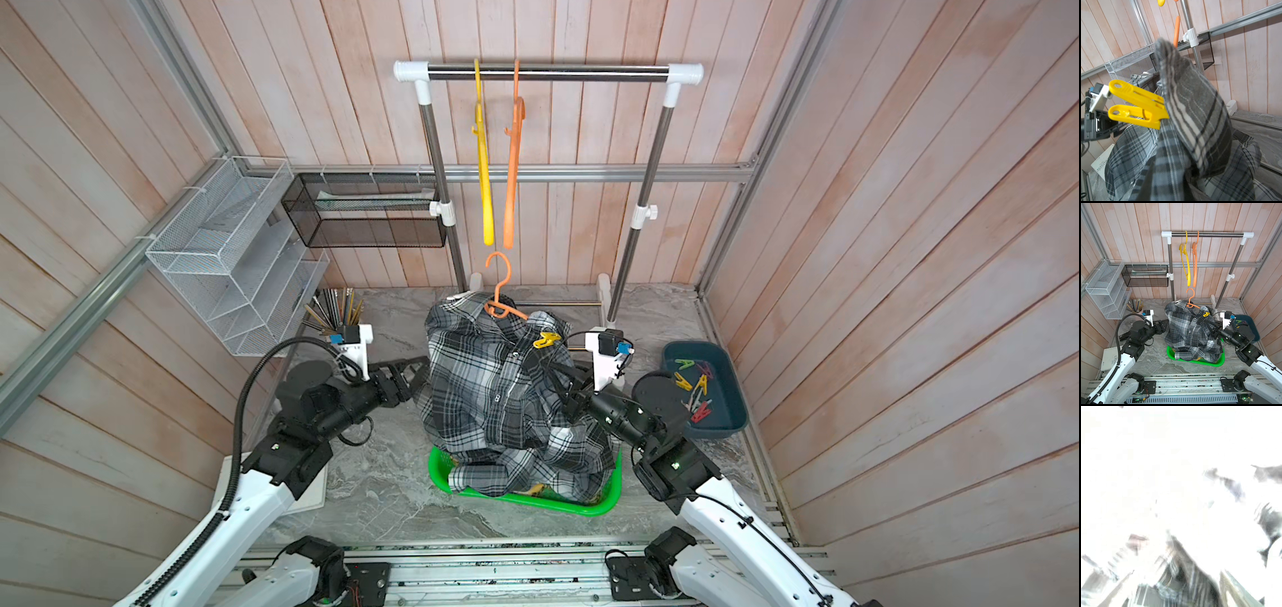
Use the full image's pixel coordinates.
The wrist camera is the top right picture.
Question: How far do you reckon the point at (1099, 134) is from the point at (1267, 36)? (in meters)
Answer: about 0.604 meters

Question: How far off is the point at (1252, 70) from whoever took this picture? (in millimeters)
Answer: about 543 millimeters

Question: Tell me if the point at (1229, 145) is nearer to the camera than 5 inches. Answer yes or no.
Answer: yes

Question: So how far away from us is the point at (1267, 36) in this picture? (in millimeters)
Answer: about 460 millimeters

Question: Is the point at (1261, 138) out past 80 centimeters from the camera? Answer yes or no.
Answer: no

